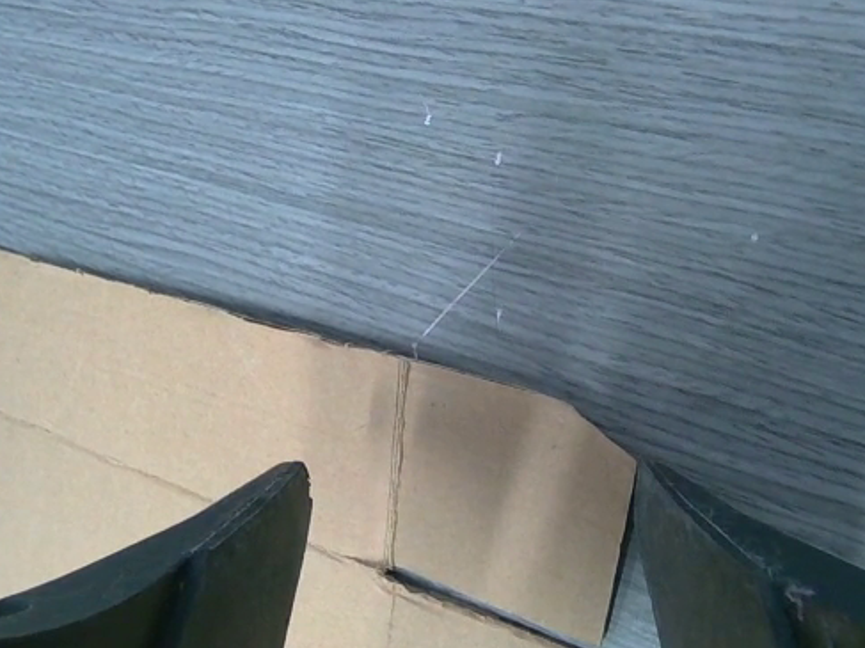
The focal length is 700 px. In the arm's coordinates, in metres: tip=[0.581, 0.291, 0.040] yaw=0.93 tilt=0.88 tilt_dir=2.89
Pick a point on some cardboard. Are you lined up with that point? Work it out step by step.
Cardboard: pixel (93, 382)
Spot straight below the gripper: (496, 460)
Error right in the image ~ -0.144 m
Error up in the image ~ 0.015 m
Image right, in the arm's axes = (cos(yaw), sin(yaw)) = (cos(0.93), sin(0.93)) = (0.598, 0.802)
Image up, in the arm's axes = (-sin(yaw), cos(yaw)) = (-0.802, 0.598)
Move = error right * image right + error up * image up = -0.144 * (0.598, 0.802) + 0.015 * (-0.802, 0.598) = (-0.098, -0.107) m
Target = tip + move = (0.581, 0.291) + (-0.098, -0.107) = (0.483, 0.184) m
Distance to move = sqrt((-0.098)**2 + (-0.107)**2) = 0.145 m
Lined up (within 0.02 m)? 0.145 >= 0.02, so no
